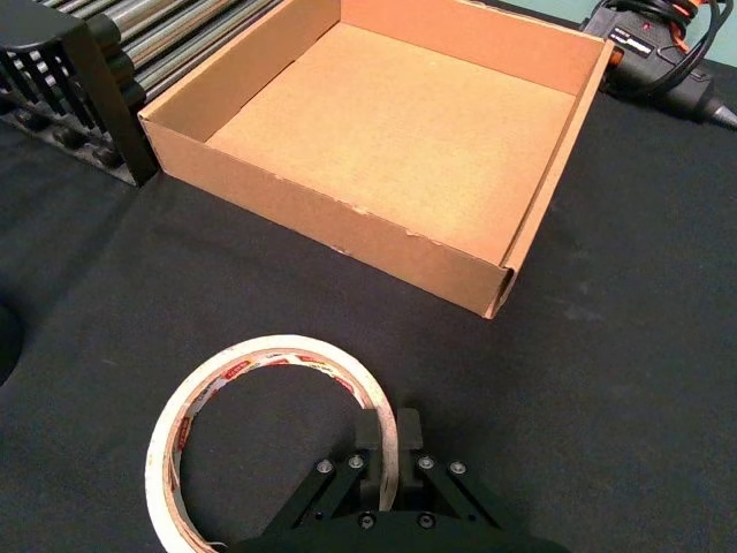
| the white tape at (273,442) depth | 0.178 m. |
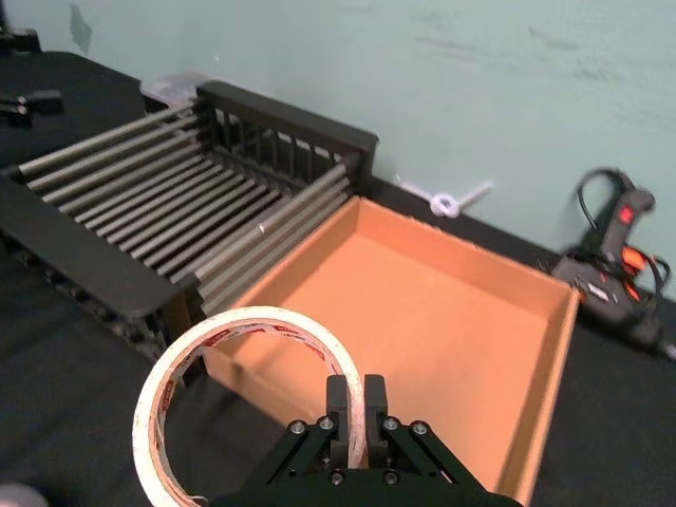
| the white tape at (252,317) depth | 0.190 m. |
